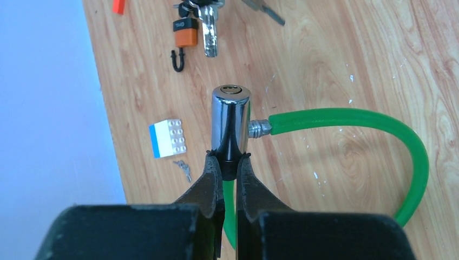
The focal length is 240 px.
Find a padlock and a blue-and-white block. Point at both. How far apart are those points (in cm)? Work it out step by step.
Padlock: at (185, 25), depth: about 38.3 cm
Blue-and-white block: at (166, 131), depth: about 42.1 cm
Gap across the image: about 17.8 cm
Depth gap = 42.1 - 38.3 = 3.8 cm
Total distance = sqrt(gap across the image^2 + depth gap^2) = sqrt(17.8^2 + 3.8^2) = 18.2 cm
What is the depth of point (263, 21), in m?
0.324
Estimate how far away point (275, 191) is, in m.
0.337
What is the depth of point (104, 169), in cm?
59.1
